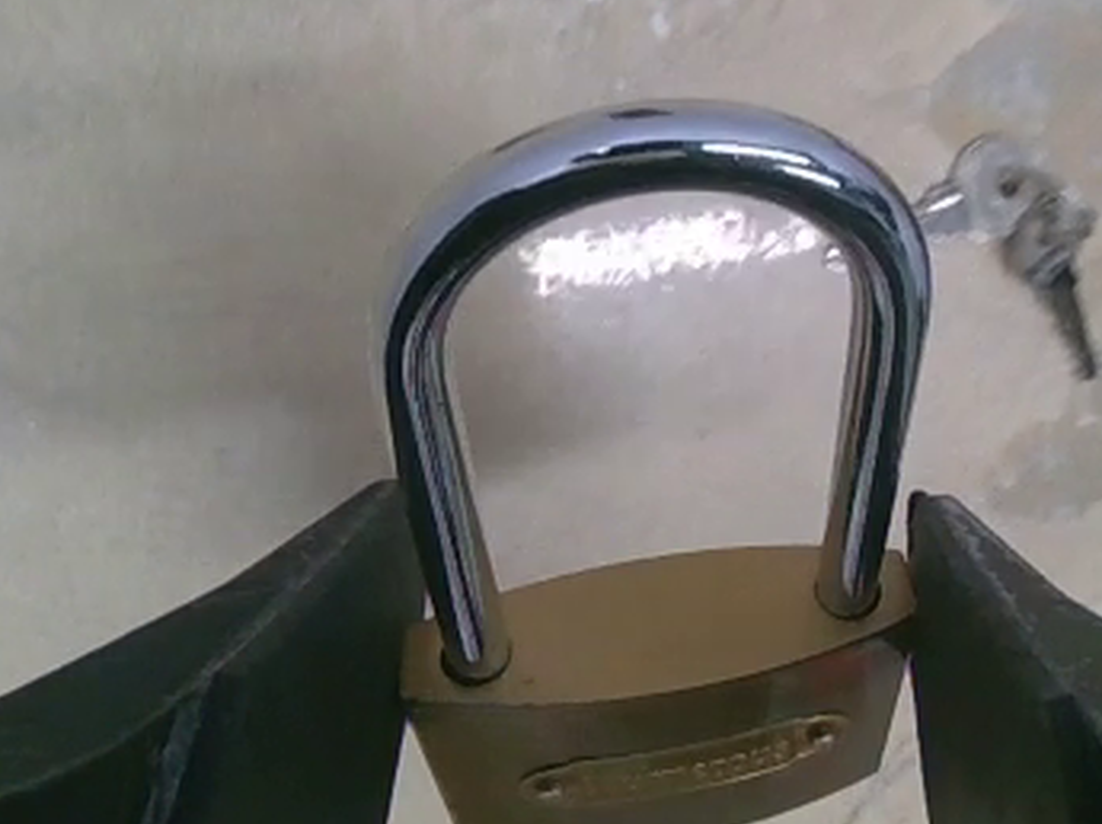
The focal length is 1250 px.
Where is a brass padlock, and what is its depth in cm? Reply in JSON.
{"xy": [681, 694], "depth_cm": 12.7}
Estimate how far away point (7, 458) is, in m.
0.177
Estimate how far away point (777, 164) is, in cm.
9.1
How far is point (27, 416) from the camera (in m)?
0.176
